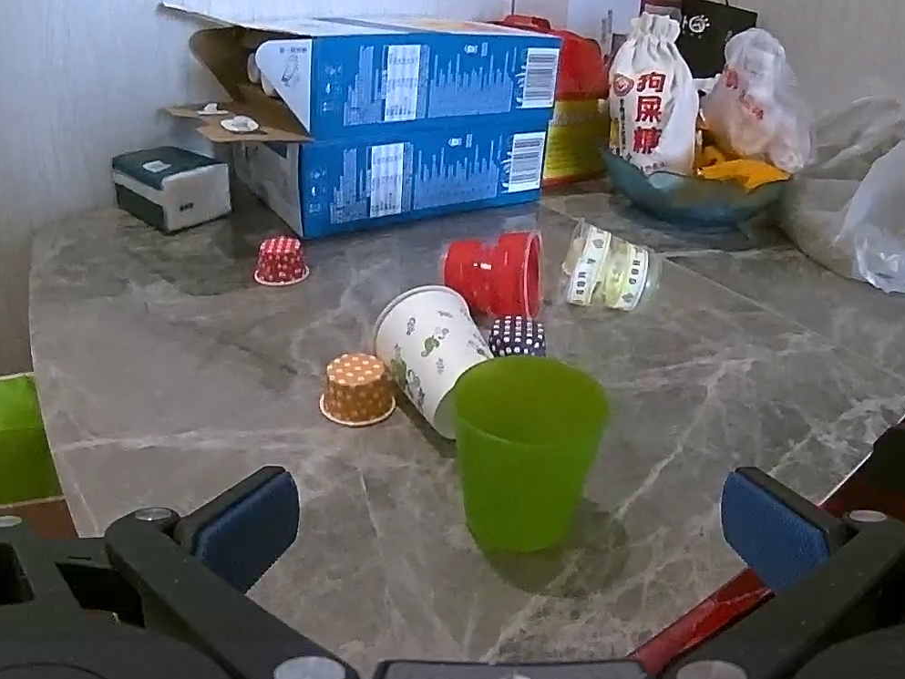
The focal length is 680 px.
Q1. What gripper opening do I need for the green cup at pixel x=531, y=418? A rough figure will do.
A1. Roughly 6 cm

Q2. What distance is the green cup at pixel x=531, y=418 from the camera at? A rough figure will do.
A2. Roughly 34 cm

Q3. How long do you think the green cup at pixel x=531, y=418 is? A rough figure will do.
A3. Roughly 10 cm

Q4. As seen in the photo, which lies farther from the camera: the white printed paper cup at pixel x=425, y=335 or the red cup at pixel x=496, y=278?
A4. The red cup

